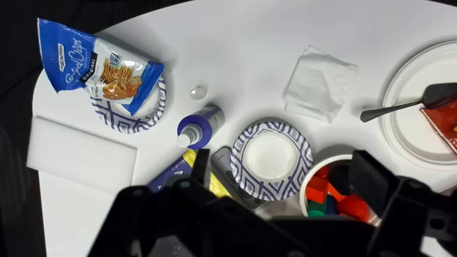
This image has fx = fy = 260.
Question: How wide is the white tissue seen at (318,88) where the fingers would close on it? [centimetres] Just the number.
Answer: 10

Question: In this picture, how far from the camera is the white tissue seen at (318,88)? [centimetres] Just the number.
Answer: 48

